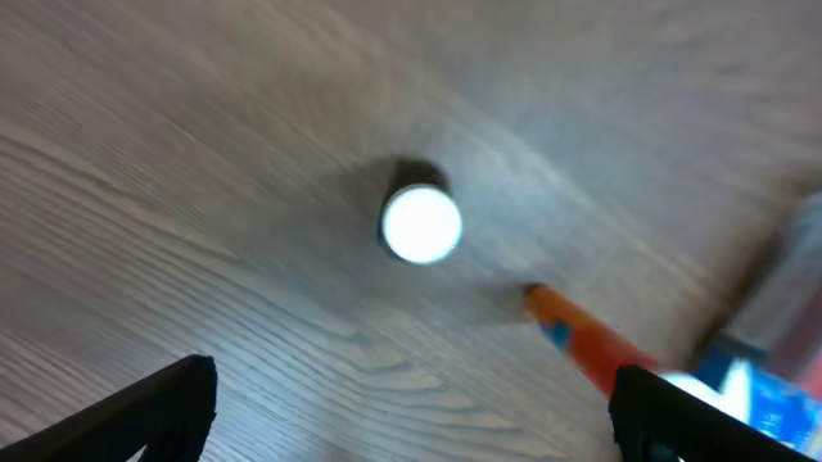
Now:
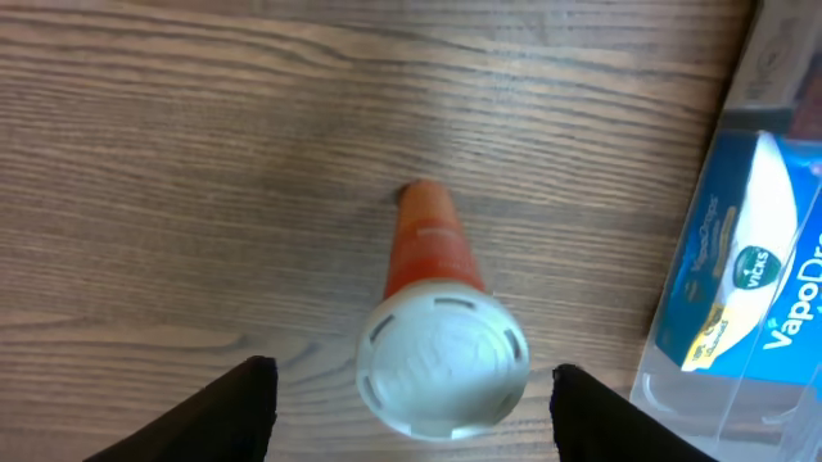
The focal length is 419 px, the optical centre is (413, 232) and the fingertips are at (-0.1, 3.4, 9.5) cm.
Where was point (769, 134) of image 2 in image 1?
[750, 362]
